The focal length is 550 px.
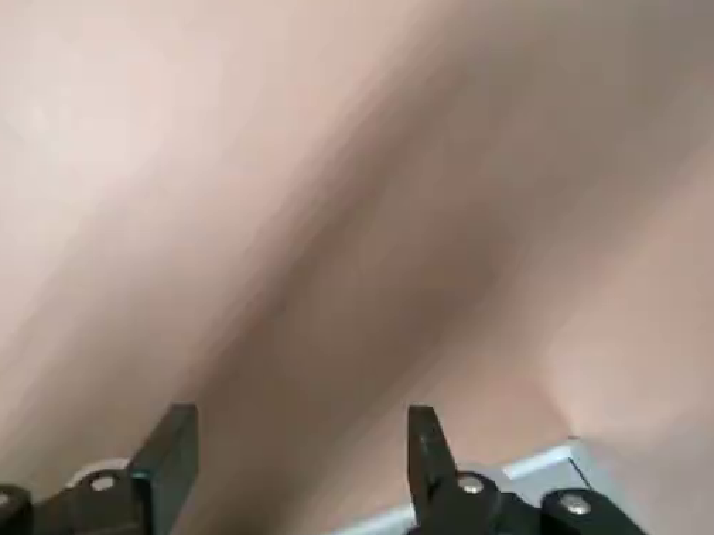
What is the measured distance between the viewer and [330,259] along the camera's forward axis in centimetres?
51.3

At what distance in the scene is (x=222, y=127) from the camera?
0.46 meters

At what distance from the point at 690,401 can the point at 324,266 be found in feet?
1.42

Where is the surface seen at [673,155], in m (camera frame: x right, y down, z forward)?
(0.294, -0.104, 0.517)

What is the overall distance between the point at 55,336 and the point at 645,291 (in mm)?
579

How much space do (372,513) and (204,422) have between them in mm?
218

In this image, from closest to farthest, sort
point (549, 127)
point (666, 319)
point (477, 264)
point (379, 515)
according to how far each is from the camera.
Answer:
point (549, 127) < point (477, 264) < point (666, 319) < point (379, 515)

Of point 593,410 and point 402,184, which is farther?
point 593,410

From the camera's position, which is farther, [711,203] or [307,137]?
[711,203]

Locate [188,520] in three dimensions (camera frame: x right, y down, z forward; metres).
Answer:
(-0.184, 0.276, 0.596)

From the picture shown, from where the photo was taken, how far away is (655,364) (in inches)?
23.37

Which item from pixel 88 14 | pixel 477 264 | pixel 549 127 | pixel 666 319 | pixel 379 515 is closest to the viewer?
pixel 88 14

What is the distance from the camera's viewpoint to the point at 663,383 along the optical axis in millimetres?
602

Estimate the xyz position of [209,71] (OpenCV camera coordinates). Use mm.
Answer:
(-122, -164, 445)

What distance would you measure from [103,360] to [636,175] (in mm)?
536

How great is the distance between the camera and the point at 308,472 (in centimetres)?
59.2

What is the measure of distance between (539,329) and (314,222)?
25.4 cm

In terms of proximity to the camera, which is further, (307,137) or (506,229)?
(506,229)

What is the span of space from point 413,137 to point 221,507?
0.44 metres

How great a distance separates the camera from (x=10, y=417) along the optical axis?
0.53 m

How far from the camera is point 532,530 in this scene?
102mm

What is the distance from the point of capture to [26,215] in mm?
467

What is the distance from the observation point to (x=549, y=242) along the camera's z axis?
0.53 metres
